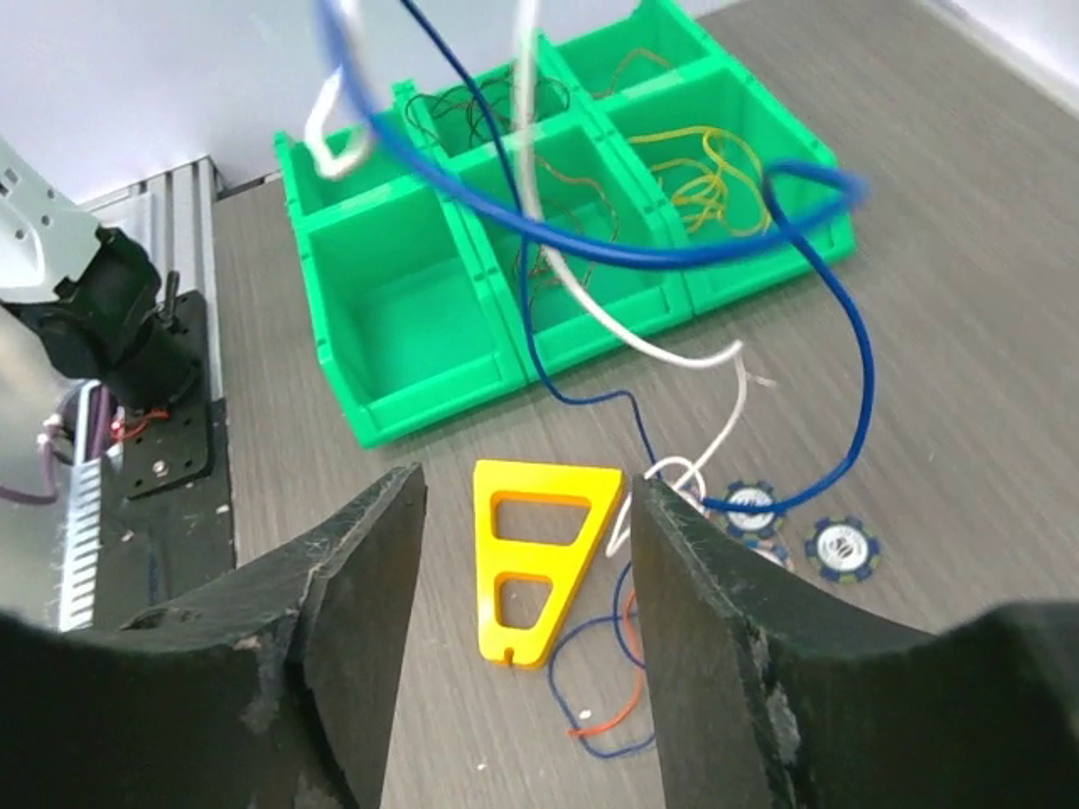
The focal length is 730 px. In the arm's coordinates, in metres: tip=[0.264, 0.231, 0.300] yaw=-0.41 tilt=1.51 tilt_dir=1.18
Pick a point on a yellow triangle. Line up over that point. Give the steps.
Yellow triangle: pixel (557, 484)
Going straight down, the gripper lands at: (629, 755)
Offset right in the picture ~ -0.035 m
Offset up in the picture ~ 0.155 m
Picture right, in the arm's axes = (cos(yaw), sin(yaw)) = (cos(-0.41), sin(-0.41)) = (0.917, -0.399)
Picture up, in the arm's axes = (-sin(yaw), cos(yaw)) = (0.399, 0.917)
Move = offset right * picture right + offset up * picture up = -0.035 * (0.917, -0.399) + 0.155 * (0.399, 0.917) = (0.030, 0.156) m
Target = tip + move = (0.264, 0.231) + (0.030, 0.156) = (0.294, 0.387) m
Length of the move = sqrt(0.030**2 + 0.156**2) = 0.159 m
Lined up already (within 0.02 m)? 0.159 >= 0.02, so no
